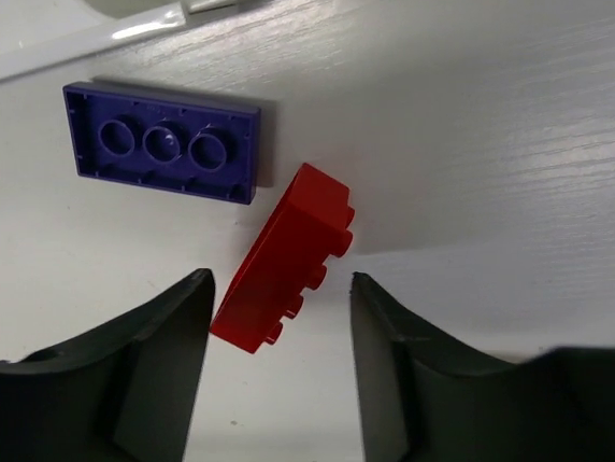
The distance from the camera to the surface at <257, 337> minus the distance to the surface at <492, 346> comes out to -0.033 m.
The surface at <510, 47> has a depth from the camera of 0.121 m.
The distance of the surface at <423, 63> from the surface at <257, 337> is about 0.102 m.
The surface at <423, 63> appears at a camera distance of 0.126 m.
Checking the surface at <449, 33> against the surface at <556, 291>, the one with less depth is the surface at <449, 33>.
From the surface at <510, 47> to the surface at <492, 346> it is 0.116 m.
